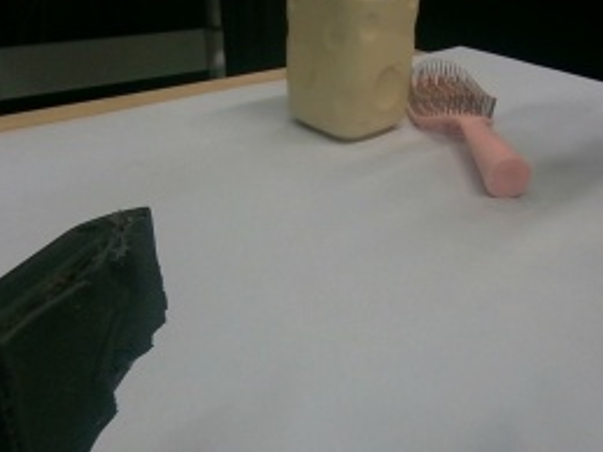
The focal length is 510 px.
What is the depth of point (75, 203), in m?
0.295
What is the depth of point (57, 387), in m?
0.061
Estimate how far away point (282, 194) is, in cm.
32.3
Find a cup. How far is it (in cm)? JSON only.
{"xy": [352, 57], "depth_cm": 36.4}
